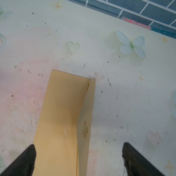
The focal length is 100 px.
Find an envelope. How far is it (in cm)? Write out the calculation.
Location: (62, 103)
Edge pixels: (37, 122), (90, 127)
Size in pixels = √((90 − 37)² + (127 − 122)²) = 53 px
Real size ≈ 11.3 cm
Distance from the camera = focal length × real size ÷ size in pixels = 100 × 11.3 ÷ 53 = 21.3 cm
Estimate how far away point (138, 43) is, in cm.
32.4
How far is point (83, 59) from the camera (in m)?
0.266
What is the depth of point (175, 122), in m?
0.272
